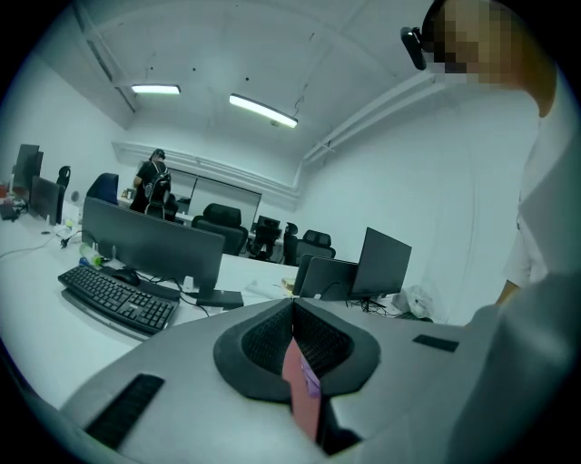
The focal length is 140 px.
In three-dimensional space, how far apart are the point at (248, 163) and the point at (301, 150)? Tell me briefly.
Best guess: 1.49 m.
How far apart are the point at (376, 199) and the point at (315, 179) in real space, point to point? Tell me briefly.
About 1.95 m apart.
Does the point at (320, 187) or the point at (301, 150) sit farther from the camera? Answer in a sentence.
The point at (301, 150) is more distant.
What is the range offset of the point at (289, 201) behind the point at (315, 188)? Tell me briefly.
By about 0.66 m.
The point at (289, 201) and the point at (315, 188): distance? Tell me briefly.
Best guess: 0.93 m.
